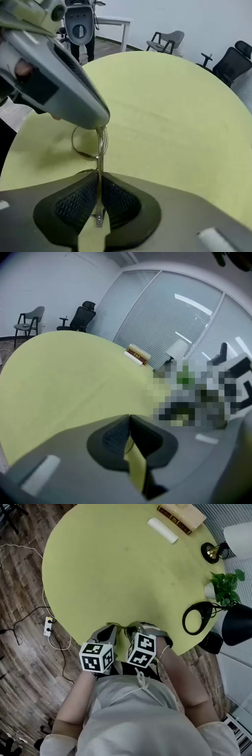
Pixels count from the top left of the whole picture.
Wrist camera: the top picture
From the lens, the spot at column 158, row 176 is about 14.3 centimetres away.
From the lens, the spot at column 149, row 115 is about 19.7 centimetres away.
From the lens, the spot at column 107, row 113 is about 10.0 centimetres away.
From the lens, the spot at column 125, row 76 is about 25.2 centimetres away.
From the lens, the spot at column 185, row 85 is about 29.9 centimetres away.
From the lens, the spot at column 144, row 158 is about 15.2 centimetres away.
